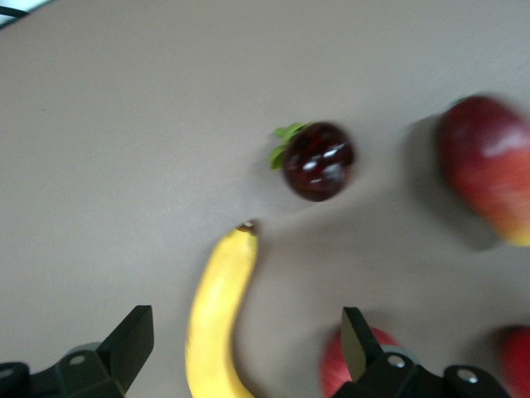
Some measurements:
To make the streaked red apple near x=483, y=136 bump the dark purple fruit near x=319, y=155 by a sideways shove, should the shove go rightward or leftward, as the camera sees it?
leftward
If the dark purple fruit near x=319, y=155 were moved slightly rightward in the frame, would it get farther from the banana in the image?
yes
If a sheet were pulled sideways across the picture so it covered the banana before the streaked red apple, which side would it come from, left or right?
left
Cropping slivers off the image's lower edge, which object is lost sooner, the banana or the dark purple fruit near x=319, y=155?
the banana
